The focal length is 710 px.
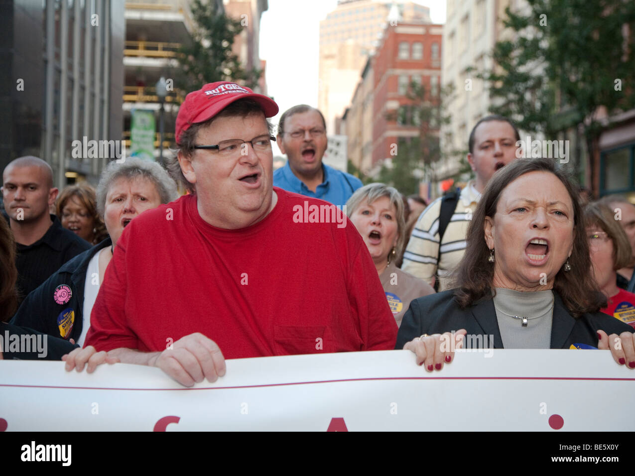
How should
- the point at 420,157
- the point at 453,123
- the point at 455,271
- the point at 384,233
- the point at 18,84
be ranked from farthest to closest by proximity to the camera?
the point at 453,123 > the point at 420,157 > the point at 18,84 > the point at 384,233 > the point at 455,271

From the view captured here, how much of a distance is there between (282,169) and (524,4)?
29931 mm

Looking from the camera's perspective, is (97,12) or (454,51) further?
(454,51)

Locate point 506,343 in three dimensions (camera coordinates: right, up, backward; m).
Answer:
(0.80, -0.45, -3.00)

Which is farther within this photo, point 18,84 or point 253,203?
point 18,84

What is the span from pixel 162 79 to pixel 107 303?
15713mm

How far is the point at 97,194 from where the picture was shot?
477 cm

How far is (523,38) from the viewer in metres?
18.6

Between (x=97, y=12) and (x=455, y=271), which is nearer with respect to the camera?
(x=455, y=271)

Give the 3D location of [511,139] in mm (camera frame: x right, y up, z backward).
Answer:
(1521, 774, -5530)

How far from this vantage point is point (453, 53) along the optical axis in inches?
1998

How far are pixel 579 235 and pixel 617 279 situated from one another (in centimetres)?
338

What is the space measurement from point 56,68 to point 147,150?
550cm

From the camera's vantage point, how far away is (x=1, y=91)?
14.6 m

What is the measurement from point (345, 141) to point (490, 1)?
1153 inches

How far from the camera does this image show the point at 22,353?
306 cm

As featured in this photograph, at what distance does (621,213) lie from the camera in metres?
6.42

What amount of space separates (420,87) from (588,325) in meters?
37.8

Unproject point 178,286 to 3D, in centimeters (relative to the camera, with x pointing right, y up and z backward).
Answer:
(-54, -19, -276)

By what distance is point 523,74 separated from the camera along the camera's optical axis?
19919 millimetres

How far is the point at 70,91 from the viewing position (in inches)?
924

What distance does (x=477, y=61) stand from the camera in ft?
140

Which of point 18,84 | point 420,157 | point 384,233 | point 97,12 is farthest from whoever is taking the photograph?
point 420,157
